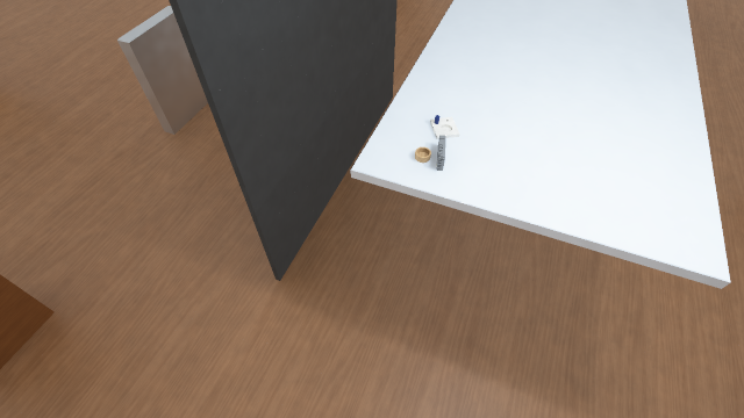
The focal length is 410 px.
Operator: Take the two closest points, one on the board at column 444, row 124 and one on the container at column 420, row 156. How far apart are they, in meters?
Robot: 0.058
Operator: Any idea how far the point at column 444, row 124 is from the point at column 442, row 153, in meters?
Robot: 0.146
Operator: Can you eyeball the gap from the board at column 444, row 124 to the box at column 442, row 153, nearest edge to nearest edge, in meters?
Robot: 0.028
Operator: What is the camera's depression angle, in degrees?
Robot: 52
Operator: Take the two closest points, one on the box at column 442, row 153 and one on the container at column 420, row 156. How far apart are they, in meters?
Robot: 0.016
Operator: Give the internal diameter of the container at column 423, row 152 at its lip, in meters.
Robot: 0.030
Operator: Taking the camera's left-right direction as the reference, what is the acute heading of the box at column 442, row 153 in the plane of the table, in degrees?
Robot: 82
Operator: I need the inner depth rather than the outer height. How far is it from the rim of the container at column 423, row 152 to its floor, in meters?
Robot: 0.013
